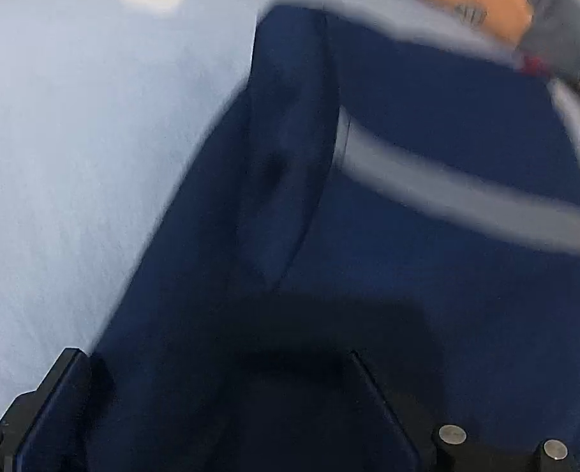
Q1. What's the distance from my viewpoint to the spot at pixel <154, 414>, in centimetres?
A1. I'd estimate 8.8 centimetres.

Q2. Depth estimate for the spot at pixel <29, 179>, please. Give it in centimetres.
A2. Close to 15.8 centimetres.

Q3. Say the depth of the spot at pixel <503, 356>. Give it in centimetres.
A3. 12.0 centimetres.

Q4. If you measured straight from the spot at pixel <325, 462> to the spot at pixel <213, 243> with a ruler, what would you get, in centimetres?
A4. Roughly 7.4 centimetres.

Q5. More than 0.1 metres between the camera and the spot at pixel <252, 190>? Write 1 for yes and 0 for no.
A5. 1

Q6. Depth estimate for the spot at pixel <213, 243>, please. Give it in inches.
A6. Depth: 4.7 inches.

